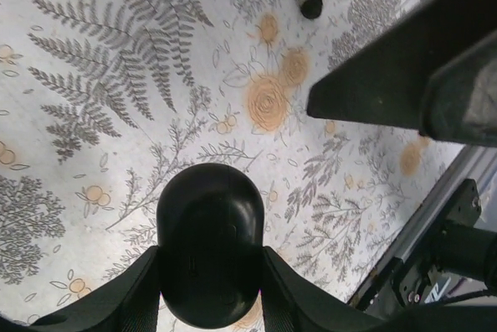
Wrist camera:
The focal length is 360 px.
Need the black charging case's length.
6.4 centimetres.
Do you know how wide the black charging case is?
3.7 centimetres.
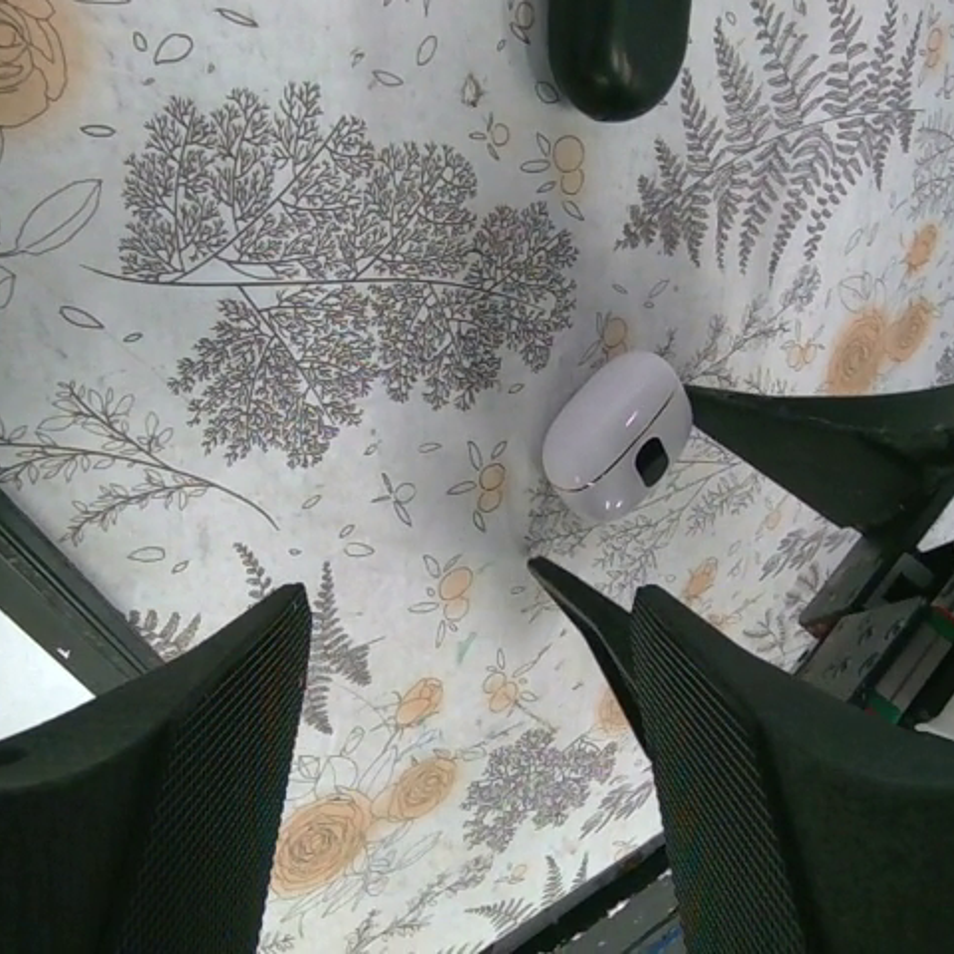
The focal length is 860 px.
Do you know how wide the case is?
5.3 centimetres.
